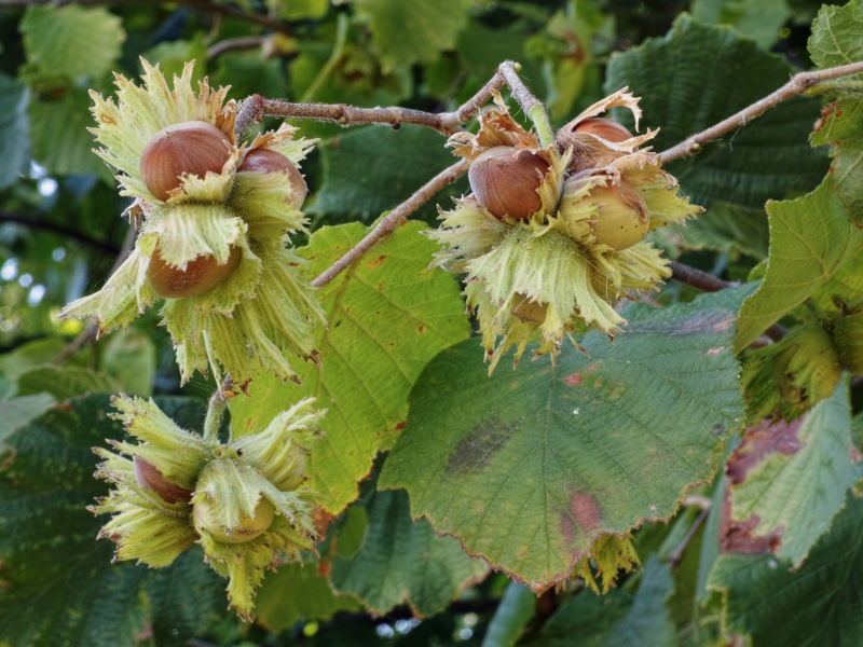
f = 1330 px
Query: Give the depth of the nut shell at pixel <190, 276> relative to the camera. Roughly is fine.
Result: 251 mm
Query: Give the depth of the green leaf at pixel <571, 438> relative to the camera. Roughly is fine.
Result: 297 mm
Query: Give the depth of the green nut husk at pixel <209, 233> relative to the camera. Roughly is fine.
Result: 250 mm
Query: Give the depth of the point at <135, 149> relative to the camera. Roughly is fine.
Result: 257 mm
